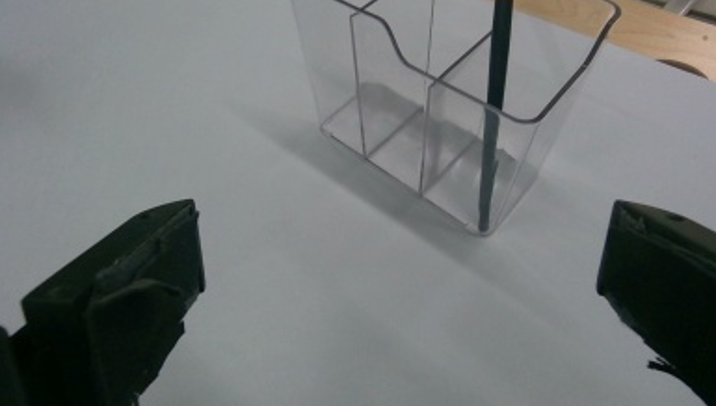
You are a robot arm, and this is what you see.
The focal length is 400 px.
In the real scene, the spot at 454,334 and the spot at 121,62 are separated by 315 millimeters, point to point.
Checking the spot at 121,62 against the spot at 259,133, the one with less depth is the spot at 259,133.
Checking the spot at 454,334 against the spot at 28,209, the farther from the camera turns out to be the spot at 28,209.
Taking the spot at 636,261 as the reference, the spot at 674,0 is farther away by 1201 millimeters.
Between the spot at 674,0 and the spot at 259,133, the distance is 1604 millimeters.
The photo places the spot at 186,138 at a depth of 265 millimeters.
